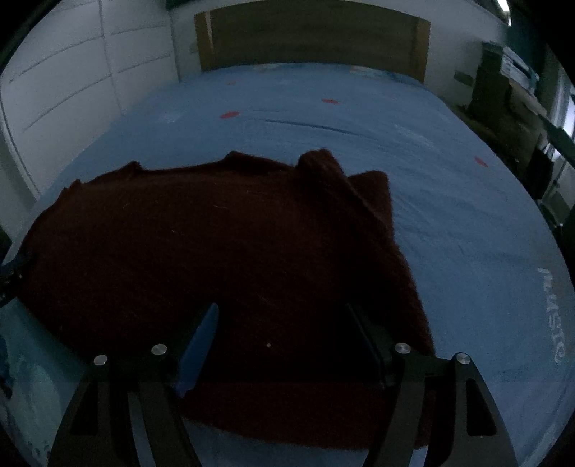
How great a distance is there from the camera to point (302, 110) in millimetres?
398

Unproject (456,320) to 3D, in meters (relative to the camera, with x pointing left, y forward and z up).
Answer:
(-0.134, 0.130, -0.058)

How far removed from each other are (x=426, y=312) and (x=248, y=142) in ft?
1.00

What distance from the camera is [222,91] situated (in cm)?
57.0

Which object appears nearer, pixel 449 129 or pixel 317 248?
pixel 317 248

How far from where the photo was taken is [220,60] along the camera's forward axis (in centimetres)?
109.2

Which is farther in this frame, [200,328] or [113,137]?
[113,137]

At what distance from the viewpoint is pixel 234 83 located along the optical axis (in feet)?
2.15

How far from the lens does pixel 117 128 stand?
49.3cm

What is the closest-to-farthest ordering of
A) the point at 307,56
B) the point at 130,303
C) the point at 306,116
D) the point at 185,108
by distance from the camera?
the point at 130,303 < the point at 306,116 < the point at 185,108 < the point at 307,56

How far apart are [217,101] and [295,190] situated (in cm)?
50.4

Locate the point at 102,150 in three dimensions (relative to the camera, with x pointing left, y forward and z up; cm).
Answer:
(45.1, 38.1, 23.8)

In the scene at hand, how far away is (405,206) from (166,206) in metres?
0.23

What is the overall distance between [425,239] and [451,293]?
0.06m

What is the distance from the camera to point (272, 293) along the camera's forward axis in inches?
5.02

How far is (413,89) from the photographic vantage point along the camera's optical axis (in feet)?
2.53

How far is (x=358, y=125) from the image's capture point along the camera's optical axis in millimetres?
355

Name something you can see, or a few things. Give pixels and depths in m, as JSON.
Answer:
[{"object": "sweater", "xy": [201, 244], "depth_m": 0.142}]
